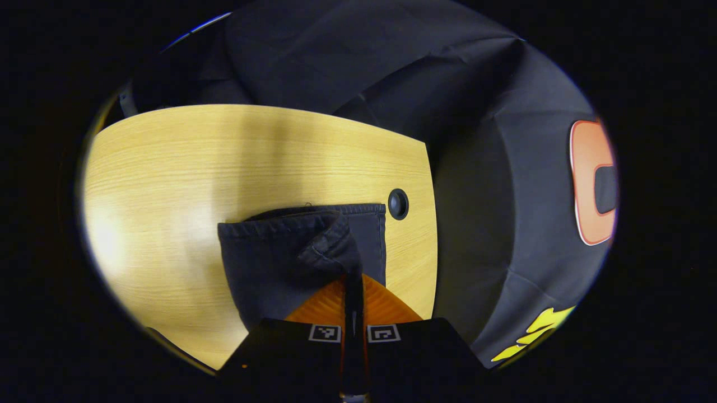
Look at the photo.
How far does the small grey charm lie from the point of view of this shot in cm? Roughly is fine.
Not in this picture.
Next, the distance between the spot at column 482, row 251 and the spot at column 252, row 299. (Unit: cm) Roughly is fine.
40 cm.
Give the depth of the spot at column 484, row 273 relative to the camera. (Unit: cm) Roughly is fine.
29 cm.
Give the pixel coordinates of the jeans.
column 269, row 263
